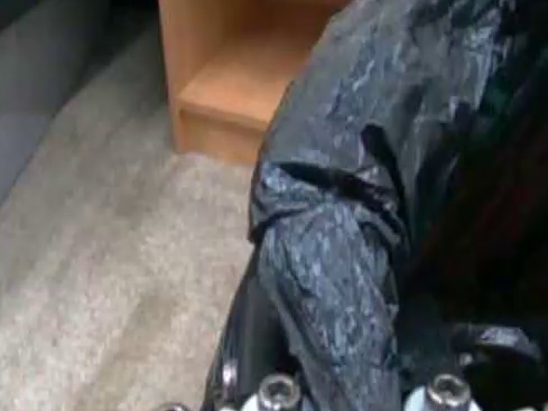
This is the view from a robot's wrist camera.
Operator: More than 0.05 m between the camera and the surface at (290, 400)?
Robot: Yes
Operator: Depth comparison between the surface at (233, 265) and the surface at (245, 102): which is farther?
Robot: The surface at (245, 102)
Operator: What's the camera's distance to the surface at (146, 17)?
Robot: 1.063 m
